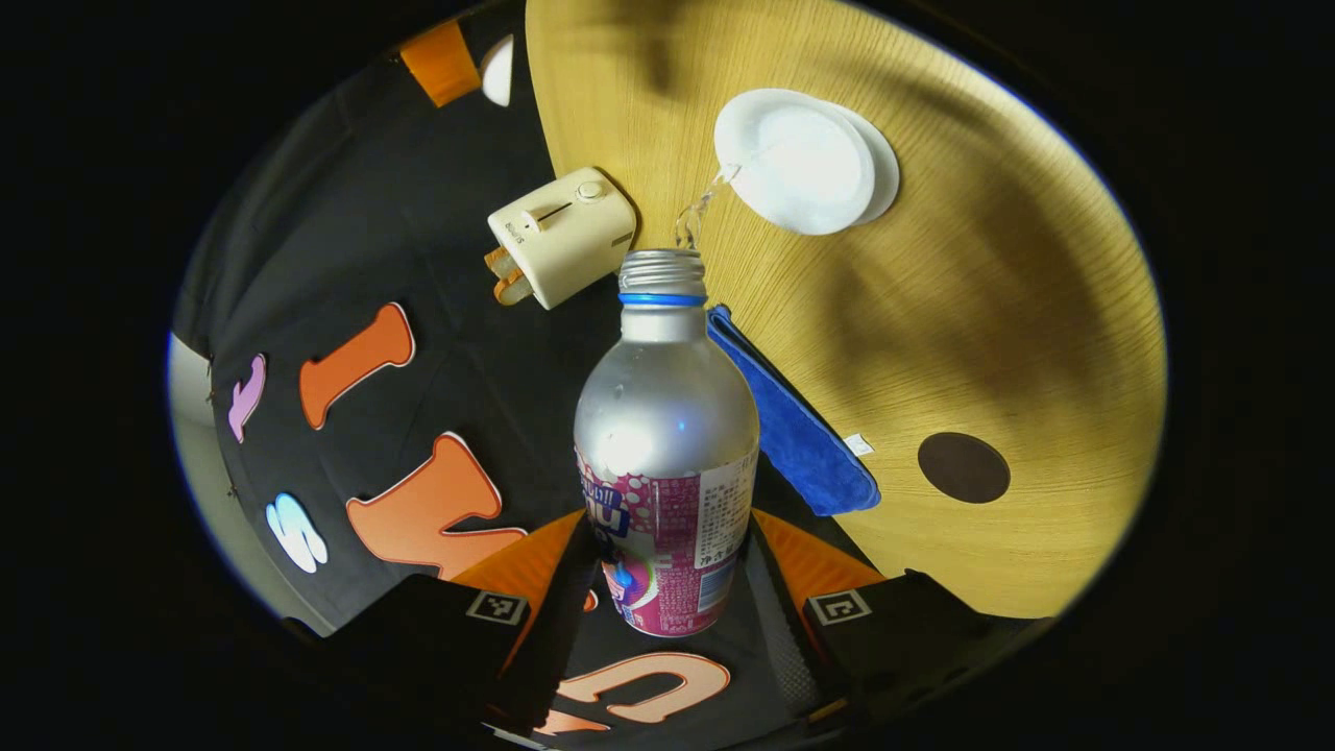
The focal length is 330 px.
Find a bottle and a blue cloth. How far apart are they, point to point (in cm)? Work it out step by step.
Bottle: at (665, 438), depth ~ 8.6 cm
Blue cloth: at (798, 434), depth ~ 36.6 cm
Difference across the image ~ 16.4 cm
Depth difference = 36.6 - 8.6 = 28.0 cm
Distance = sqrt(difference across the image**2 + depth difference**2) = sqrt(16.4**2 + 28.0**2) = 32.4 cm
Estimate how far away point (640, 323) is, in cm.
9.4
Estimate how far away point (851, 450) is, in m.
0.32
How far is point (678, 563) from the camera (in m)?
0.10
